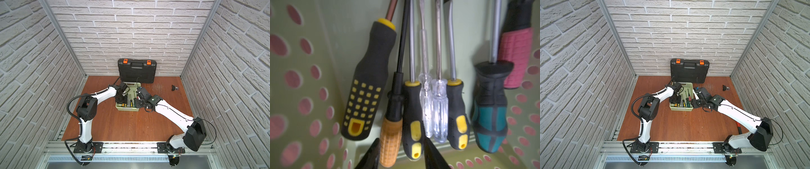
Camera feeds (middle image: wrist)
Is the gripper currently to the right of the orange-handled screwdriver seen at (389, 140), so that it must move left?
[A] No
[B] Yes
[B] Yes
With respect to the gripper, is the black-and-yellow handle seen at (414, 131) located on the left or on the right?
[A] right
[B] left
[A] right
